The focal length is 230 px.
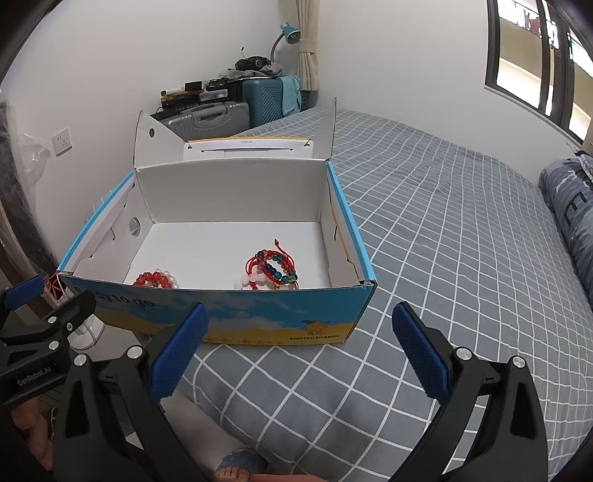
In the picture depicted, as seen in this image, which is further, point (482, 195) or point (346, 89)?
point (346, 89)

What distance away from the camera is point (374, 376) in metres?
0.207

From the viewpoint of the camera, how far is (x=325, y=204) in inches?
13.62

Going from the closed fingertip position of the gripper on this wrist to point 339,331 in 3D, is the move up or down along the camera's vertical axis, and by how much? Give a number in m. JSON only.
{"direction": "down", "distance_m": 0.054}

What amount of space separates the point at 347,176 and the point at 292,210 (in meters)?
0.283

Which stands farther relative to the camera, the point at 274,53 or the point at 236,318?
the point at 274,53

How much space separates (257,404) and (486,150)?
1.336 metres

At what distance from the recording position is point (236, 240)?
0.359m

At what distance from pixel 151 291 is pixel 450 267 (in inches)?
16.69

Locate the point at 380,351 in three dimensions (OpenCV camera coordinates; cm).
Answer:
(9.0, 12.7, 23.1)

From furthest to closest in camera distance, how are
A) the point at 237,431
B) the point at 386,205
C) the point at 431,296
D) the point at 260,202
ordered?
the point at 386,205
the point at 260,202
the point at 431,296
the point at 237,431

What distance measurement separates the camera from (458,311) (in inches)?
10.50

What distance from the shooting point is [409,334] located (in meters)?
0.088

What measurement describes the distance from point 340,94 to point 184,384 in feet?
4.745

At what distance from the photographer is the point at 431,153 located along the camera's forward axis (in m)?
0.837

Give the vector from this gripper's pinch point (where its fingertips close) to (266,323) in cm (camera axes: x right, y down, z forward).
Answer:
(-3.3, 3.7, 6.4)

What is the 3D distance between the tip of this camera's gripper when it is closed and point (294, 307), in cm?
5.2

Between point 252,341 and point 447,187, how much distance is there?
0.725 metres

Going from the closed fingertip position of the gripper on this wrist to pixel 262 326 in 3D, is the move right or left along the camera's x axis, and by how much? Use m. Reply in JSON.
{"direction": "left", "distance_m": 0.038}

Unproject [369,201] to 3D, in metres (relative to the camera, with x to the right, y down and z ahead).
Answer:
(0.150, -0.091, 0.495)

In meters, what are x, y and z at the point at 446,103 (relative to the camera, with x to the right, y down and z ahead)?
(0.727, -0.701, 0.831)

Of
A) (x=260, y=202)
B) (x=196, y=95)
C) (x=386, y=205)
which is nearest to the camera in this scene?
(x=260, y=202)

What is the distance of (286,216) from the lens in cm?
39.1

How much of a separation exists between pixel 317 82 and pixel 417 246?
47.28 inches

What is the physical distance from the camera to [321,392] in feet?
0.633

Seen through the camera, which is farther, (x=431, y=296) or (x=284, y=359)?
(x=431, y=296)

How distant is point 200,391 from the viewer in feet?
0.629
